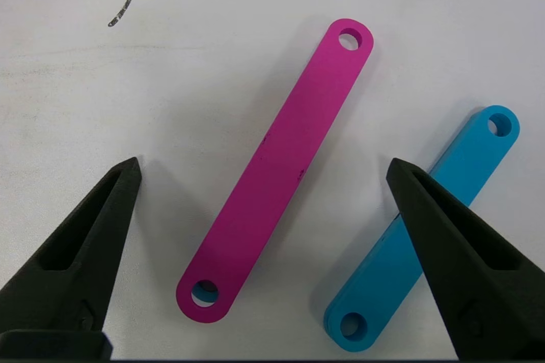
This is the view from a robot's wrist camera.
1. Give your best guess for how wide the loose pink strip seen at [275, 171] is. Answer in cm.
2.0 centimetres
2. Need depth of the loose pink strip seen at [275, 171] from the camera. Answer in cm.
12.1 centimetres
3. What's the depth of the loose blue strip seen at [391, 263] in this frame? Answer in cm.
12.2 centimetres
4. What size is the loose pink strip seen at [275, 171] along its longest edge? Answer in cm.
13.1 centimetres
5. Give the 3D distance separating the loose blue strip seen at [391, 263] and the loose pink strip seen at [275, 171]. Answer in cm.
5.5 centimetres
